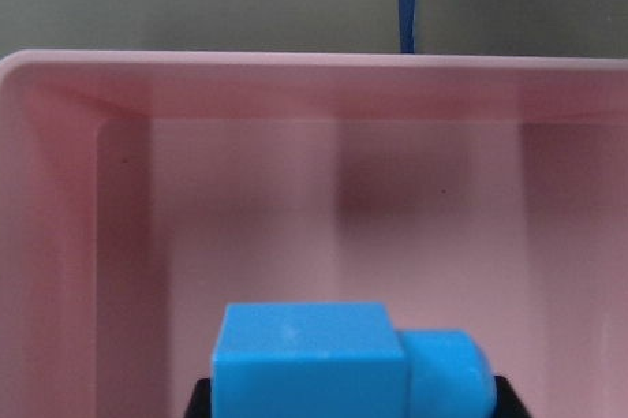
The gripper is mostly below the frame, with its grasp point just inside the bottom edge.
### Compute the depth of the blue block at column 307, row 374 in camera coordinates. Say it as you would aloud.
five inches

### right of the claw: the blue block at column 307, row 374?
no

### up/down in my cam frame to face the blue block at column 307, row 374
up

